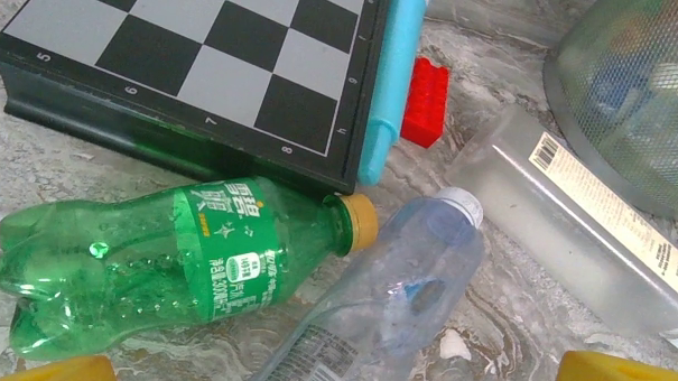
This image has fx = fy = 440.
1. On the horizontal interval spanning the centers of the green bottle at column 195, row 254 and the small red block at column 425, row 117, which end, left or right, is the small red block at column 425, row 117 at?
right
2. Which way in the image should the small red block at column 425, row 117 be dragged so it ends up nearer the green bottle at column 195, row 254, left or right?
left
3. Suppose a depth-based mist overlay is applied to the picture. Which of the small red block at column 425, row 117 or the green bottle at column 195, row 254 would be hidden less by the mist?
the green bottle
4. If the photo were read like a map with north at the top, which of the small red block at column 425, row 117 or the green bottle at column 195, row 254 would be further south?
the green bottle
